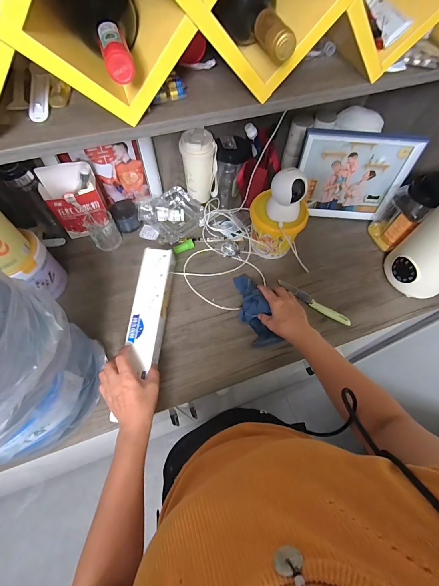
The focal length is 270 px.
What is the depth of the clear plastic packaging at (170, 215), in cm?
76.2
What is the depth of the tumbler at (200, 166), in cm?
72.4
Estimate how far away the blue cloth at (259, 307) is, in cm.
62.7
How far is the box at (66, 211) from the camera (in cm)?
67.9
